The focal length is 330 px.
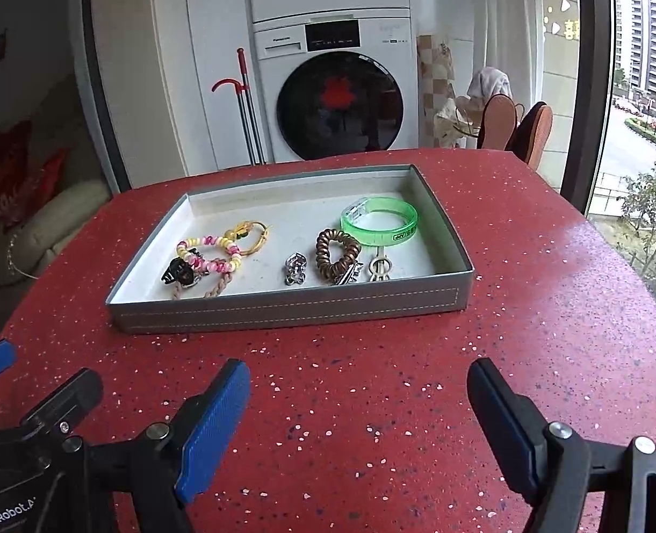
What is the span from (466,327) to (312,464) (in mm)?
137

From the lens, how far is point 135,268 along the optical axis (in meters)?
0.277

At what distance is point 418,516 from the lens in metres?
0.123

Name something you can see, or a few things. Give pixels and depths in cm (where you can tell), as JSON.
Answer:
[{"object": "red speckled table", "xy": [367, 394], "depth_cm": 18.6}, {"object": "brown coil hair tie", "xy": [336, 254]}, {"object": "pink-yellow coil band", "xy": [208, 251]}, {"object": "grey tray", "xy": [286, 310], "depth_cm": 22.5}, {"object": "silver charm", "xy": [294, 268], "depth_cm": 27.8}, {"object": "green bangle", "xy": [380, 222]}]

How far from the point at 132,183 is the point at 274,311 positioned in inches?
45.82

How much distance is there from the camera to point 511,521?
107 mm

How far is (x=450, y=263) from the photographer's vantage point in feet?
0.822

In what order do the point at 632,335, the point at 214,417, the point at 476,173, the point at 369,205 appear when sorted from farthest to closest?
the point at 476,173, the point at 369,205, the point at 632,335, the point at 214,417

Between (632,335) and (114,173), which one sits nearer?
(632,335)

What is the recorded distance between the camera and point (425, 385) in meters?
0.184

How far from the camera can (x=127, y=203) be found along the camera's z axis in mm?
514

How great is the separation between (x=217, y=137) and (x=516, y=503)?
1452 mm

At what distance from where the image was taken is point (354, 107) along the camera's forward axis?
1.172 metres

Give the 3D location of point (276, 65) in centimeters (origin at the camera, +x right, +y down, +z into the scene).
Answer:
(-20.8, -75.8, 107.7)

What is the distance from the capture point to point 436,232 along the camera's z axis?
11.31 inches

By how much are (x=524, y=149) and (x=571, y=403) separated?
2.937ft

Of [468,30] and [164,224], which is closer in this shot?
[164,224]

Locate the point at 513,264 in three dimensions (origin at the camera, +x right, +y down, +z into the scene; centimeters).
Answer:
(16.2, -0.3, 25.8)
